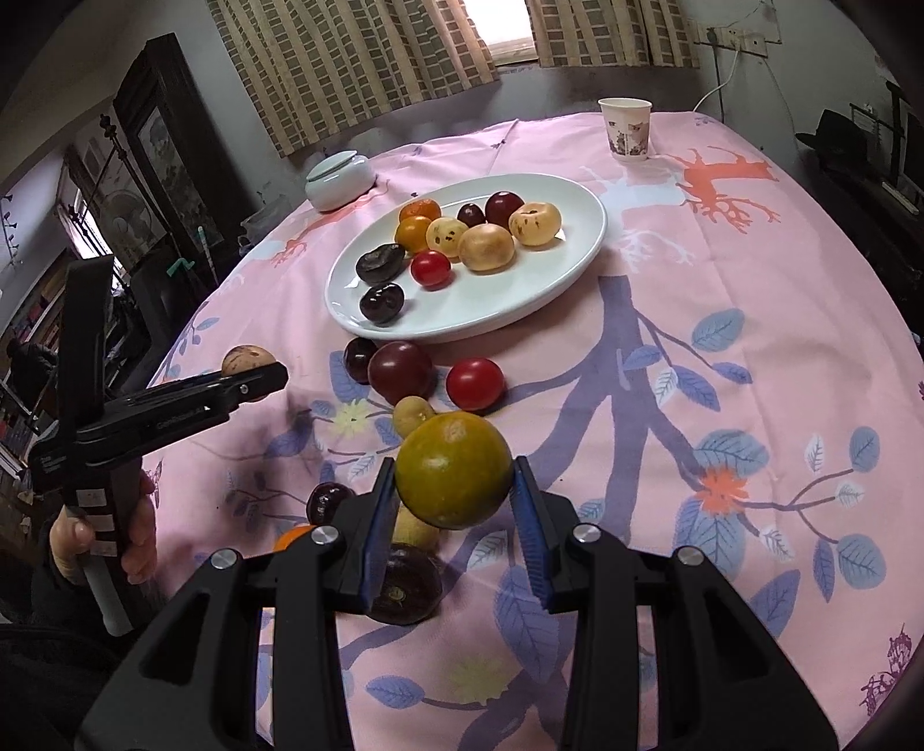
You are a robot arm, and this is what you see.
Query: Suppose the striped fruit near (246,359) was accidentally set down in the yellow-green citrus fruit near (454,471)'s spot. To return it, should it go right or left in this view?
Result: left
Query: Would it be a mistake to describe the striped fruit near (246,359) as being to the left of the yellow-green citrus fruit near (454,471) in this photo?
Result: no
